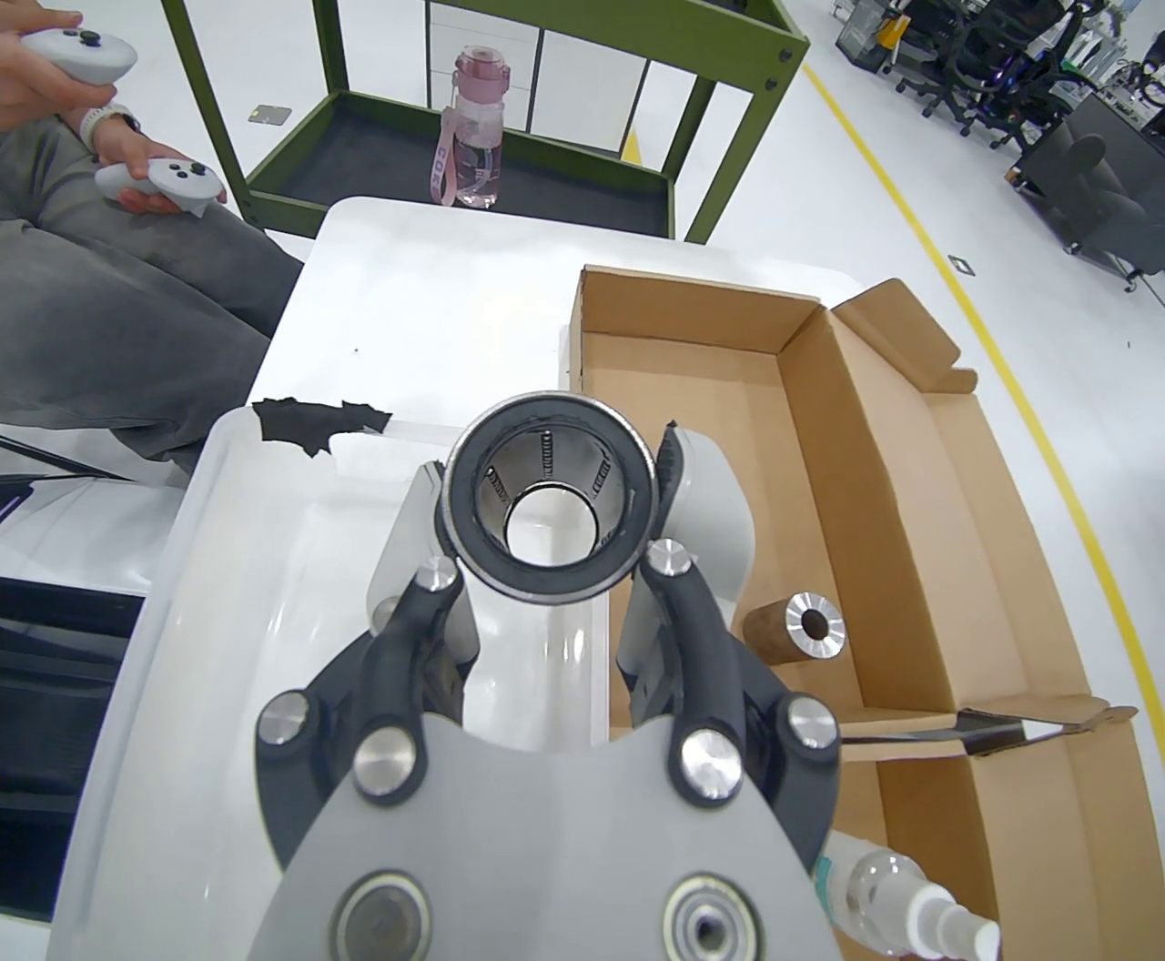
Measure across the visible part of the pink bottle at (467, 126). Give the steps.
Real span ≈ 10.0 cm
Edges: (440, 124), (502, 130)
Span in the image = √((502 - 440)² + (130 - 124)²) = 62 px
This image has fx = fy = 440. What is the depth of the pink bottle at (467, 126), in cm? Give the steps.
Distance from the camera = focal length × real span / span in the image = 440 × 10.0 / 62 = 71.0 cm
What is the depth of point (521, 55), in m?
1.40
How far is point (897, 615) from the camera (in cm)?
26.9
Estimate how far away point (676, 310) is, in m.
0.37
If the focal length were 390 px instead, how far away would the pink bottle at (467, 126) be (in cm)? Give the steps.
Distance from the camera = focal length × real span / span in the image = 390 × 10.0 / 62 = 62.9 cm
